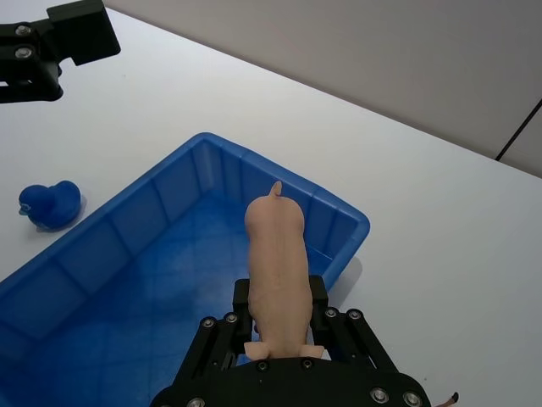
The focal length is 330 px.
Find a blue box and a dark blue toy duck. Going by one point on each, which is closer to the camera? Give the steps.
Blue box: at (128, 224), depth ≈ 28.0 cm
Dark blue toy duck: at (50, 204), depth ≈ 31.3 cm
Depths: 28.0 < 31.3
Answer: blue box
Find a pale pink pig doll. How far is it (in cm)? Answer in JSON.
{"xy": [279, 249], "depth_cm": 15.6}
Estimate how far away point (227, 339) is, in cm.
13.5
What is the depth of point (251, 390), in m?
0.102
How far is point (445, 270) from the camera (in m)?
0.318
